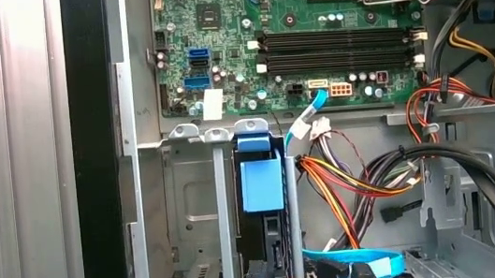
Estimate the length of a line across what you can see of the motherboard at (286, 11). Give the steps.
Actual size ≈ 24.7 cm
Opposite edges: (152, 11), (421, 11)
Size in pixels = 421 − 152 = 269 px
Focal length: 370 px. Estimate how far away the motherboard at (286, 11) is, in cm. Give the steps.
Distance from the camera = focal length × actual size / size in pixels = 370 × 24.7 / 269 = 34.0 cm
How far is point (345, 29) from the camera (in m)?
0.343
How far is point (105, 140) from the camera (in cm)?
17.0
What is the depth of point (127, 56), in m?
0.178
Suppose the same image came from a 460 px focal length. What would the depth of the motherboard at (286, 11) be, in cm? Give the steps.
Distance from the camera = focal length × actual size / size in pixels = 460 × 24.7 / 269 = 42.2 cm
